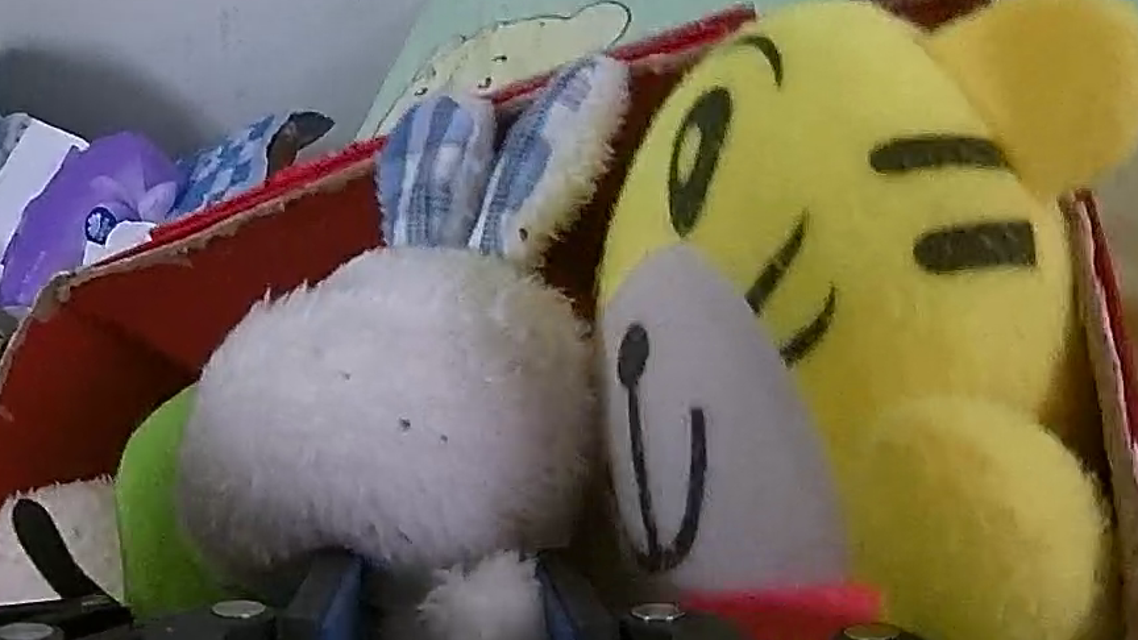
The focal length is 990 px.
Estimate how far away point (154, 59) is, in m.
0.767
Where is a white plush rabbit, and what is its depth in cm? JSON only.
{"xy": [401, 410], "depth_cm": 14.5}
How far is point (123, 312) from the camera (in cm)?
31.3
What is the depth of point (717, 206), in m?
0.127
